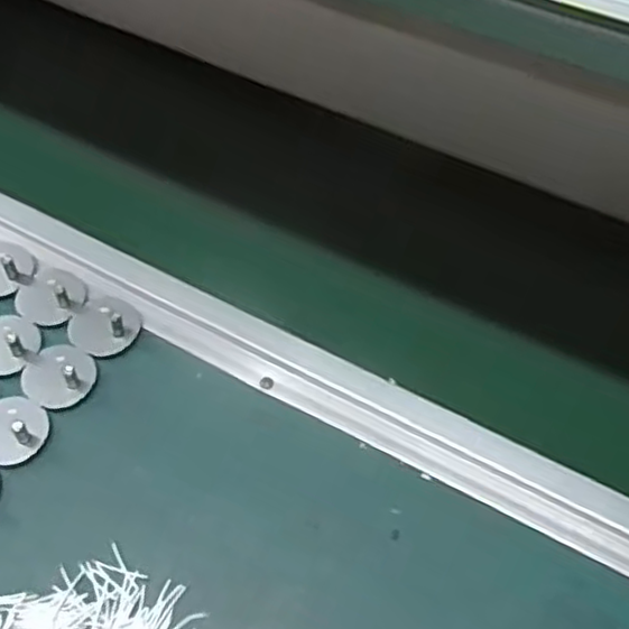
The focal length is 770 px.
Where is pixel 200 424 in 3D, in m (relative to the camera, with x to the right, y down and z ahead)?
(-0.069, 0.068, 0.451)

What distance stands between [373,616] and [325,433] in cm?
11.1

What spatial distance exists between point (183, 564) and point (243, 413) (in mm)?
102

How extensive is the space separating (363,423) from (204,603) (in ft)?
0.468

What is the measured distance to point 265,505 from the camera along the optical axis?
0.422m

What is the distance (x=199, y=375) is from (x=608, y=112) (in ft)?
1.532

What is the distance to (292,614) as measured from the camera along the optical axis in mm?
382

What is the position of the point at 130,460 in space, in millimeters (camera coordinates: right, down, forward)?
(-107, 86, 430)

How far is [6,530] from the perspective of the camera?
397 millimetres

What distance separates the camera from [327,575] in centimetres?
39.7

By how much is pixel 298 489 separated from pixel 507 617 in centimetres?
12.7

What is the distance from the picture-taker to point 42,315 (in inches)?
19.15

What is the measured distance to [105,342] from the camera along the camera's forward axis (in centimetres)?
47.6

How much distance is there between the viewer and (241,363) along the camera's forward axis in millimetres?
479

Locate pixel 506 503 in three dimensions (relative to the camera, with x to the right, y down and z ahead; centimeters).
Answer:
(10.4, 10.7, 42.6)

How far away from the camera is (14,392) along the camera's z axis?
45.1 centimetres

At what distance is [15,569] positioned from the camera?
0.384 meters
